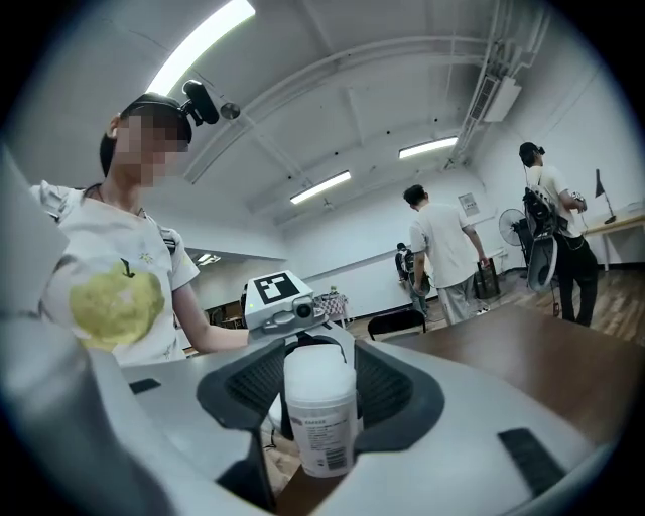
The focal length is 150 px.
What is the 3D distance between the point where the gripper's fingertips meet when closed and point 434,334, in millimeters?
728

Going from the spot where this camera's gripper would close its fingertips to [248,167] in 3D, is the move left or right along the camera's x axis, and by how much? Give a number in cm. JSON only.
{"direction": "left", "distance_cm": 129.9}

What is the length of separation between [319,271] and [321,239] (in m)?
0.844

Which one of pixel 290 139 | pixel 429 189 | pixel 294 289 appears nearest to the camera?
pixel 294 289

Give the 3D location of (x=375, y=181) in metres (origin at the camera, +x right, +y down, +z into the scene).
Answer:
(1.209, -1.829, 3.130)

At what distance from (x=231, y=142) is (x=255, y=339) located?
2.565 metres

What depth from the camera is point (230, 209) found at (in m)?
2.720

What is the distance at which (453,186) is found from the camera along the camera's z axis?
276.2cm

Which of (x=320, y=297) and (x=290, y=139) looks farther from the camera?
(x=320, y=297)

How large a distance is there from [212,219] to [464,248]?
344.0 cm

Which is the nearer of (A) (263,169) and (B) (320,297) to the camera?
(A) (263,169)

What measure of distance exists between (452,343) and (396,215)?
134.79 inches

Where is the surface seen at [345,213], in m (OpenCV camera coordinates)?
(0.577, -1.236, 3.709)

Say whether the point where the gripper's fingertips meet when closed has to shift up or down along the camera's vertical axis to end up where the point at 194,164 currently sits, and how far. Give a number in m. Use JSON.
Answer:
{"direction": "up", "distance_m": 1.529}

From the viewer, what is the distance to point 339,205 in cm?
375.0

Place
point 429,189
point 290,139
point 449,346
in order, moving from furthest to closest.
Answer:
point 429,189 → point 290,139 → point 449,346

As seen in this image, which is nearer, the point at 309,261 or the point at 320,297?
the point at 320,297

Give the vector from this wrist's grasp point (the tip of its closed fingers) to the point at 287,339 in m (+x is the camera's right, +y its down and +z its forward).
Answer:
(-0.034, 0.038, 0.061)

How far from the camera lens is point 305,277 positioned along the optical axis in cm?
408.8

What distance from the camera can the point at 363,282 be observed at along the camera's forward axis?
11.863ft

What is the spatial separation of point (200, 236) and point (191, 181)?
100.1 centimetres

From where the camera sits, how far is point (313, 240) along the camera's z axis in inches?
157.93

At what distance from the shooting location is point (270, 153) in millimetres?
2164

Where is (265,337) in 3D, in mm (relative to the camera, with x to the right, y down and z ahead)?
(-66, 87, 161)

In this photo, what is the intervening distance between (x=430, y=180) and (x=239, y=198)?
4471mm

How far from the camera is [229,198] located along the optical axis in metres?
2.720

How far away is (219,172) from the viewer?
2.135m
